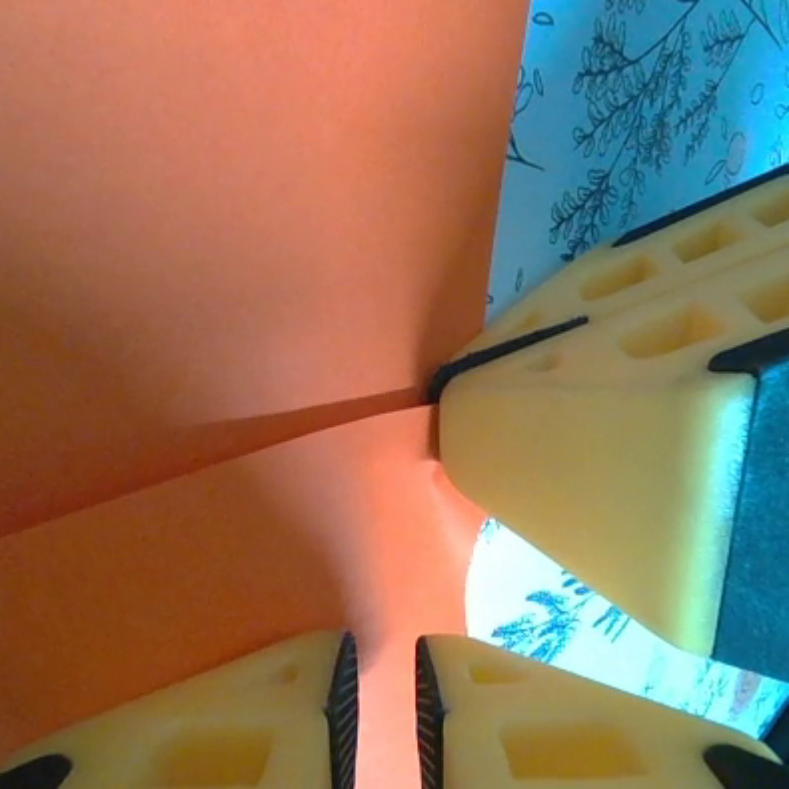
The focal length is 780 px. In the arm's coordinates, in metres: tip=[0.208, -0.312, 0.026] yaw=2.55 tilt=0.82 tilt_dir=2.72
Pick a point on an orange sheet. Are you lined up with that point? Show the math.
Orange sheet: at (110, 192)
Where the gripper would land if it went straight down: (331, 633)
Gap right in the image ≈ -0.022 m
Gap up in the image ≈ 0.056 m
Image right, in the arm's axes = (cos(yaw), sin(yaw)) = (cos(2.55), sin(2.55)) = (-0.830, 0.558)
Image up, in the arm's axes = (-sin(yaw), cos(yaw)) = (-0.558, -0.830)
Move = gap right × image right + gap up × image up = -0.022 × (-0.830, 0.558) + 0.056 × (-0.558, -0.830) = (-0.013, -0.059) m
Target = tip + move = (0.208, -0.312) + (-0.013, -0.059) = (0.195, -0.371) m
Length of the move = √((-0.013)² + (-0.059)²) = 0.060 m
Lined up (within 0.02 m)? 0.060 ≥ 0.02, so no
